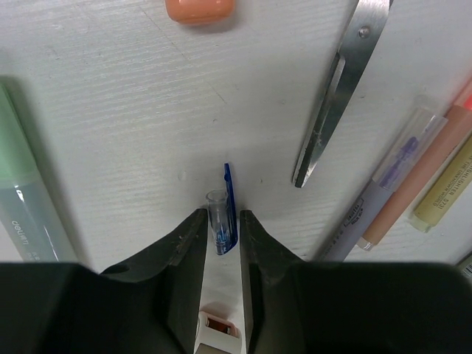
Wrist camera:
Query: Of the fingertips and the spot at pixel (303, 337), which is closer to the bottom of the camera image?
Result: The spot at pixel (303, 337) is closer to the bottom edge than the fingertips.
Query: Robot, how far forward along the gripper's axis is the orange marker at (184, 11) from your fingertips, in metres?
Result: Looks like 0.021m.
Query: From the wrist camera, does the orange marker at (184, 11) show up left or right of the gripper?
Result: Hmm, left.
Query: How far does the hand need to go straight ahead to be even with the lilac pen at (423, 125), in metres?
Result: The lilac pen at (423, 125): 0.019m.
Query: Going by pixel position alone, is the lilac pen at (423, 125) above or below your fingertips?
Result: In the picture, the lilac pen at (423, 125) is above the fingertips.
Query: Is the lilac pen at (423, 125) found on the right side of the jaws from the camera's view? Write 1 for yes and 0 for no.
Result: 1
